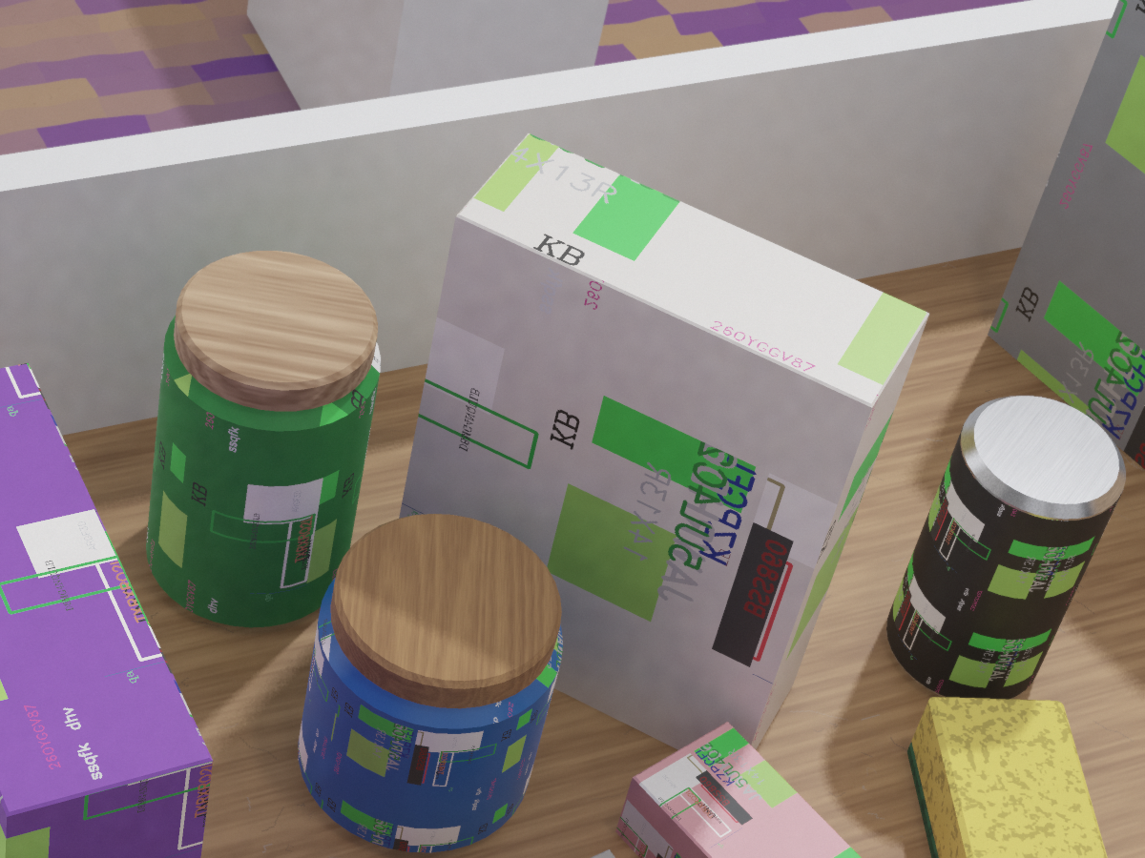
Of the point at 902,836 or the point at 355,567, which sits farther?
the point at 902,836

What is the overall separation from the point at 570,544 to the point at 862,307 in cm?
15.3

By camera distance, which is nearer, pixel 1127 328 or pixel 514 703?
pixel 514 703

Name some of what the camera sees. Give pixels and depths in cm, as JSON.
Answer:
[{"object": "can", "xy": [1004, 547], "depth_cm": 102.0}]

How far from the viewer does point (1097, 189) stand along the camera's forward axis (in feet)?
3.823

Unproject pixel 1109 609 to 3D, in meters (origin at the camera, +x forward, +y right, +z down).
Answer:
(1.142, 0.232, 0.078)

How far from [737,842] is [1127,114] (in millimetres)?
375

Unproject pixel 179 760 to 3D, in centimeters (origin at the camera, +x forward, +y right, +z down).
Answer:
(73.4, -10.9, 9.2)

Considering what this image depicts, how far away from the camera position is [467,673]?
92.4 cm

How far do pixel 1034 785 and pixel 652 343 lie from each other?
0.804 feet

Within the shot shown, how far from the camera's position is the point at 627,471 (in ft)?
3.163

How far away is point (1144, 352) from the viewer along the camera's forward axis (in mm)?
1180

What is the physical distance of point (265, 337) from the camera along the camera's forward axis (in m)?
0.971

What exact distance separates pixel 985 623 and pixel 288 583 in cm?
27.5

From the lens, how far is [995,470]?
3.319ft

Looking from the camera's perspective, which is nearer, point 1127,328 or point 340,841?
point 340,841

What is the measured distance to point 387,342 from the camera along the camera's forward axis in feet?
3.785

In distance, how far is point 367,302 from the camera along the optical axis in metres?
0.993
